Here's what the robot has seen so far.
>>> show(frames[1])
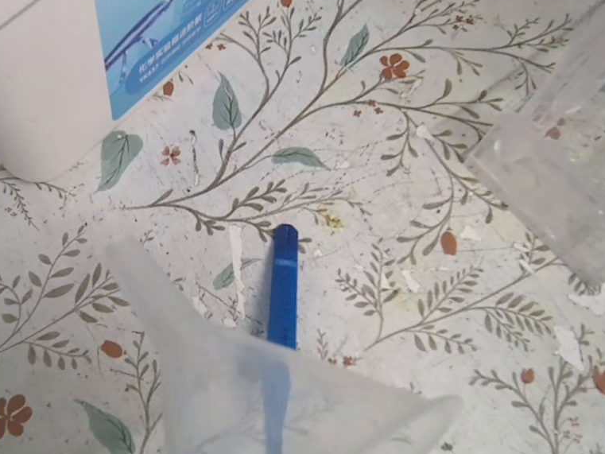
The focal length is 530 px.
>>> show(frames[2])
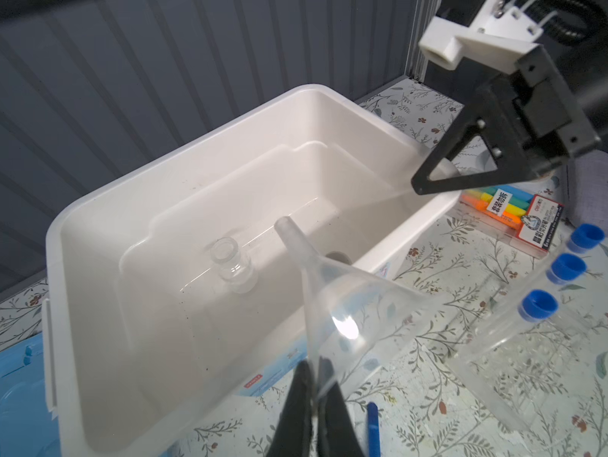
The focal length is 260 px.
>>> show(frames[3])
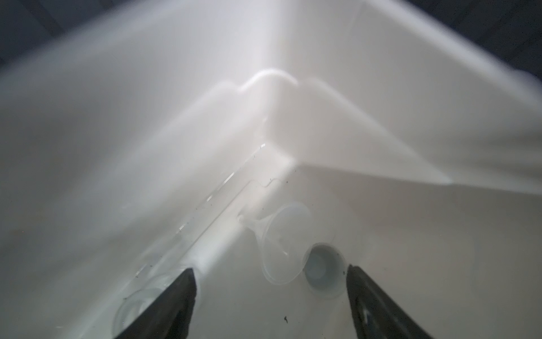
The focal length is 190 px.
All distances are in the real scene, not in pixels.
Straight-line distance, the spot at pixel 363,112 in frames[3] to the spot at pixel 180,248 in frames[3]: 20.8 centimeters.
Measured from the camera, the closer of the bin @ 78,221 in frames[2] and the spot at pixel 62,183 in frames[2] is the bin @ 78,221 in frames[2].
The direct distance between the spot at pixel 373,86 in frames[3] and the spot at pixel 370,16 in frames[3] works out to 3.6 centimeters.
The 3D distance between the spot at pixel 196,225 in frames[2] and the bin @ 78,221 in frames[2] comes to 11.7 centimeters.
